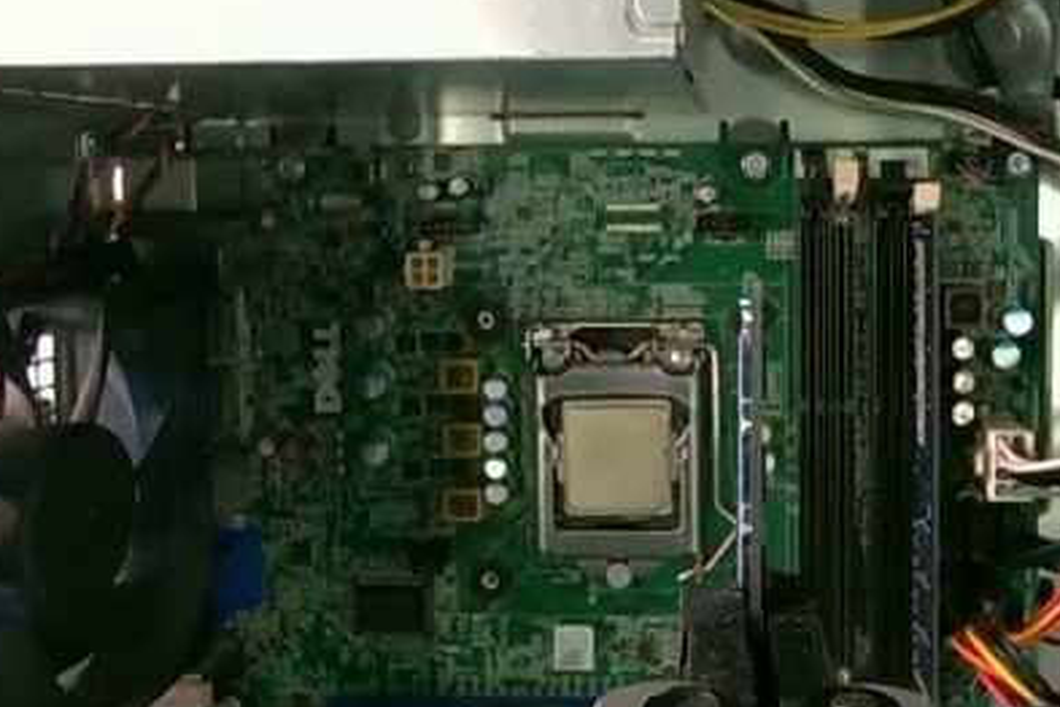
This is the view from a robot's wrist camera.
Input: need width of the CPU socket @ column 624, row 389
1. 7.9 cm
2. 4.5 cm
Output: 2
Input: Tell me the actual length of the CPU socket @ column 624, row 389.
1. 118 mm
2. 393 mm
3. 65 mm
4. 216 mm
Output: 3
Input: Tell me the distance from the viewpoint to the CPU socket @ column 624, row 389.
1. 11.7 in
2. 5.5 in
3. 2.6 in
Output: 1
